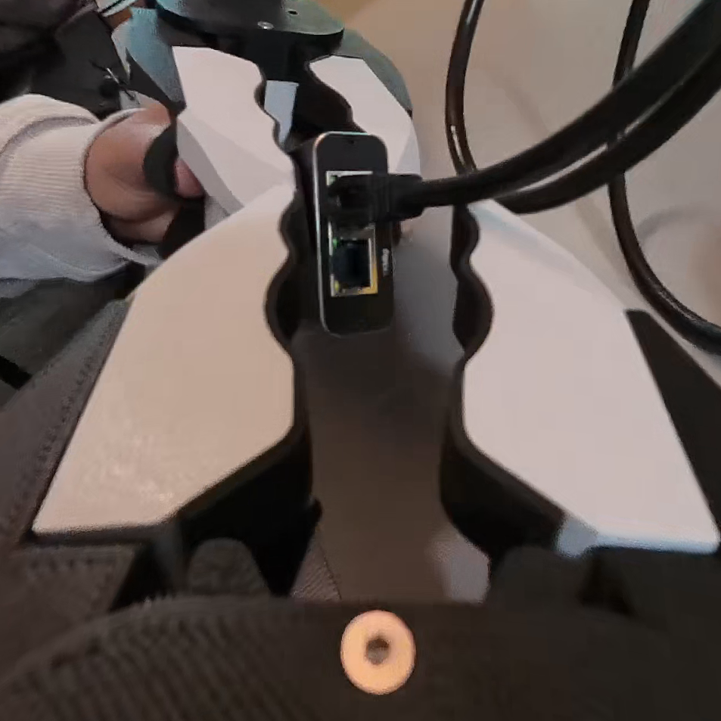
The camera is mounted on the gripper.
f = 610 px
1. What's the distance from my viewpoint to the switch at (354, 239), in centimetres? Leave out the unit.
14.6
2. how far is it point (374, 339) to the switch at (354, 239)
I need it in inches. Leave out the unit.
3.7
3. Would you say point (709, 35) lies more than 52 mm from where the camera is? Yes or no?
yes
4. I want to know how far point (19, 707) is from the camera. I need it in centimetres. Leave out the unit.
5.5
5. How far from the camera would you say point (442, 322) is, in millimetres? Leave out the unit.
227
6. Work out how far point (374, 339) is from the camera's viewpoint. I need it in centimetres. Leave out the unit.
23.8
